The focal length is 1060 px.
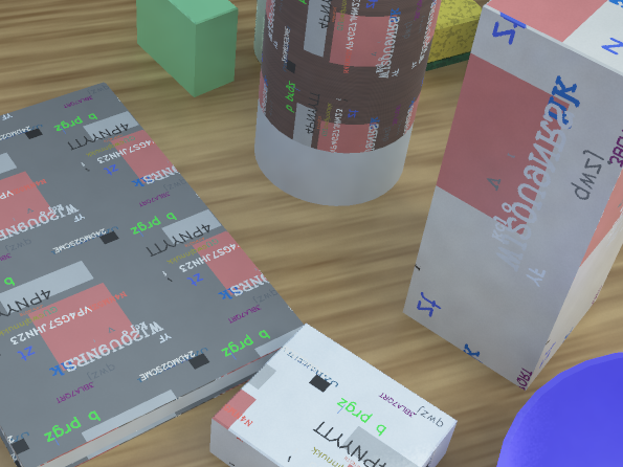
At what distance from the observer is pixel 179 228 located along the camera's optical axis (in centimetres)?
54.2

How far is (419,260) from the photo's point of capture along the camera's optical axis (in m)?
0.51

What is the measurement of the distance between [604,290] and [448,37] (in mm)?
196

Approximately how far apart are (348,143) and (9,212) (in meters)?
0.18

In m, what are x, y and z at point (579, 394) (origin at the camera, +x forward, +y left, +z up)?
(0.467, -0.118, -0.071)

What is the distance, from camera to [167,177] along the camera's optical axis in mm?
567

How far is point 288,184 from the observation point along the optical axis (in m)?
0.58

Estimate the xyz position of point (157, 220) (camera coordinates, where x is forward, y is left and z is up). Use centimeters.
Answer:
(54.5, 7.9, 0.7)

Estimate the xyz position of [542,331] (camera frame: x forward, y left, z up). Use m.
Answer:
(0.481, -0.105, -0.045)

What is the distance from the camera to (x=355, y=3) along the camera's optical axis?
0.49 metres

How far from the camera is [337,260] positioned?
55.9 cm

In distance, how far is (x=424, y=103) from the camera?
655 mm

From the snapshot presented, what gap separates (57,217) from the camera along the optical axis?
53.9 cm

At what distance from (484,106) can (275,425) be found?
0.526 feet

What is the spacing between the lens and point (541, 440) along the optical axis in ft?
1.50
